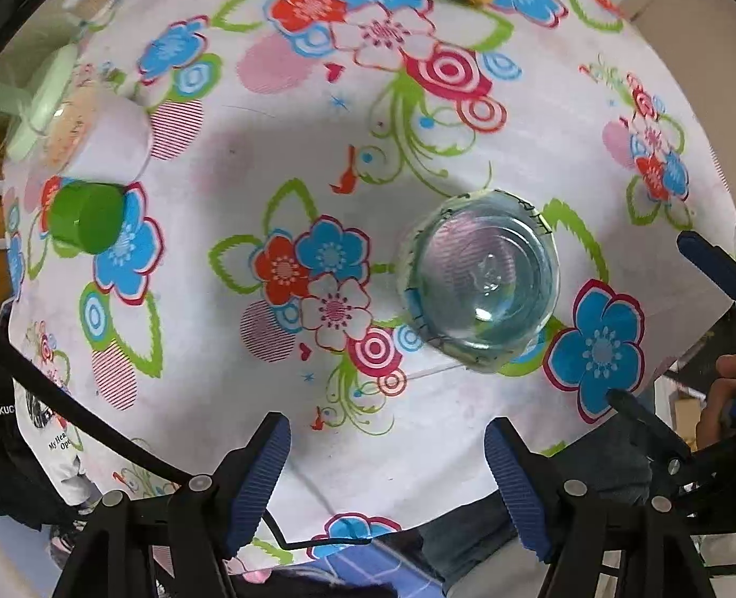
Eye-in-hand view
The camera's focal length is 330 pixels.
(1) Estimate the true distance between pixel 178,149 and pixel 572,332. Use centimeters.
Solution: 29.1 centimeters.
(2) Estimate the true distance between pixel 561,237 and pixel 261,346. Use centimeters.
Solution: 19.5 centimeters.
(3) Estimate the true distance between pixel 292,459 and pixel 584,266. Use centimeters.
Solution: 22.8 centimeters.
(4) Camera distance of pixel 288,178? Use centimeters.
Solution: 18.3 centimeters.
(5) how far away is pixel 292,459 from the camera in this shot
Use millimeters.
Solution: 197 millimeters.
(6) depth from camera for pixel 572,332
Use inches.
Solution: 6.9 inches.
